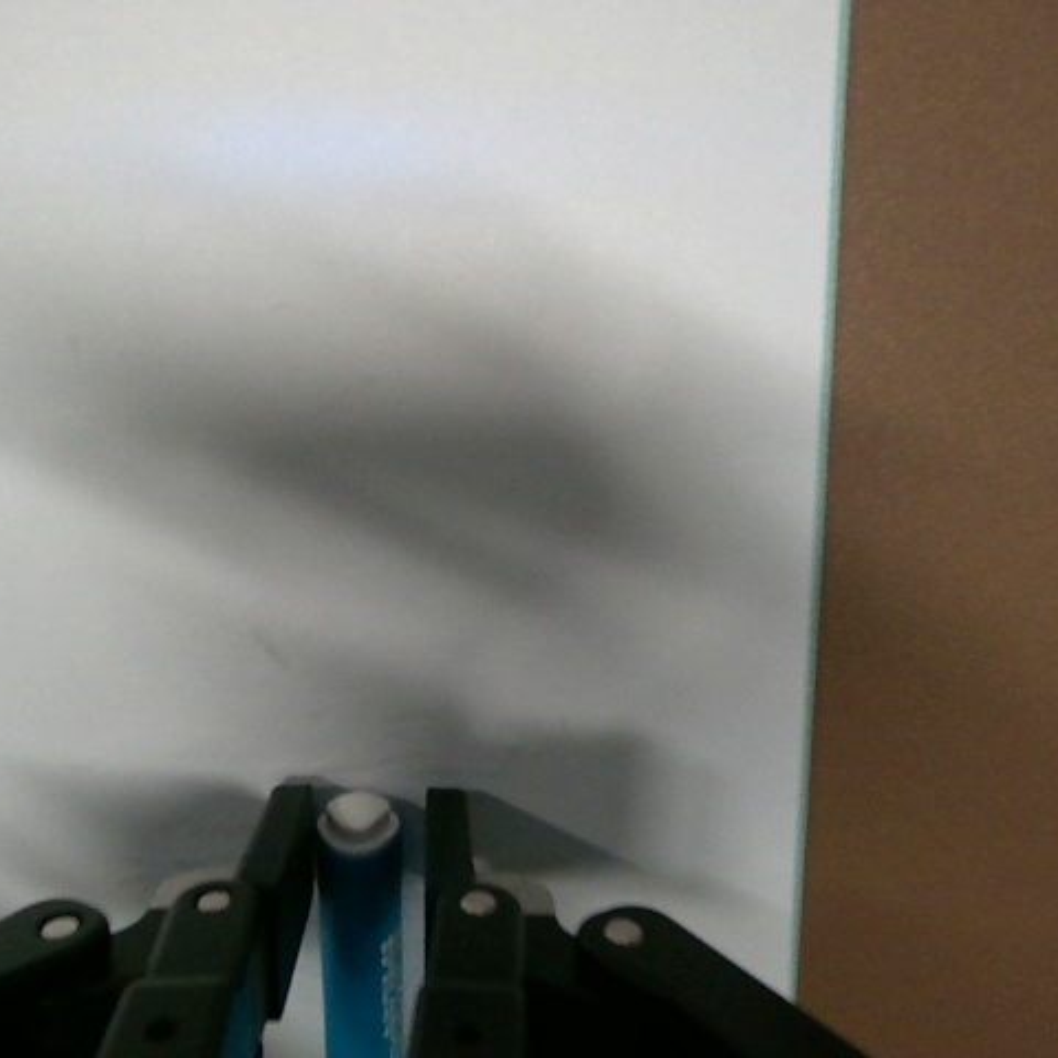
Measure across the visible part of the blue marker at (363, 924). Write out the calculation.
Physical size ≈ 1.4 cm
Opposite edges: (320, 924), (400, 924)
Size in the image = 400 - 320 = 80 px
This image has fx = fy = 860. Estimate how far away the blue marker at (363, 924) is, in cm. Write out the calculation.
Distance = focal length · physical size / size in the image = 860 · 1.4 / 80 = 15.1 cm
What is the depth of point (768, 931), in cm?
16.4
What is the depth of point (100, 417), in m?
0.147
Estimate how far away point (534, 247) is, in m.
0.137
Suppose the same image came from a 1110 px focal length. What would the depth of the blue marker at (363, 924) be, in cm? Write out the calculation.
Distance = focal length · physical size / size in the image = 1110 · 1.4 / 80 = 19.4 cm
